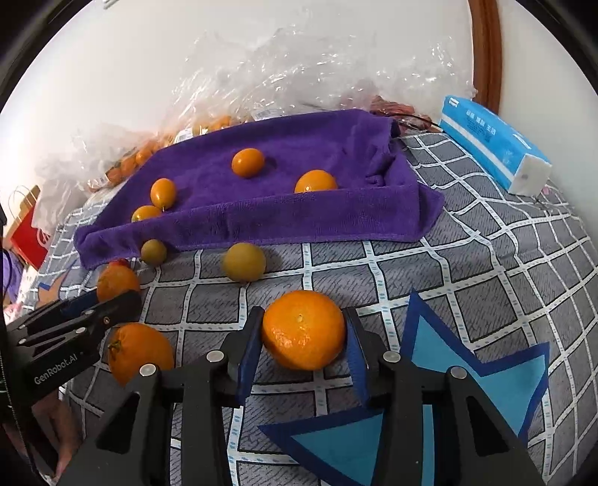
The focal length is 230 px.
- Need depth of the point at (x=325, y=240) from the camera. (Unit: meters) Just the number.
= 0.159
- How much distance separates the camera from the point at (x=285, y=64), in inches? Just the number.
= 10.0
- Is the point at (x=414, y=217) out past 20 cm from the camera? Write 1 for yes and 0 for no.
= 0
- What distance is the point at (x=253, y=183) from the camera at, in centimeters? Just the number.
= 22.4
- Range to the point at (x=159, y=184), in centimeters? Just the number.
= 21.1
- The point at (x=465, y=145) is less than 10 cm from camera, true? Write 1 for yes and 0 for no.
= 0
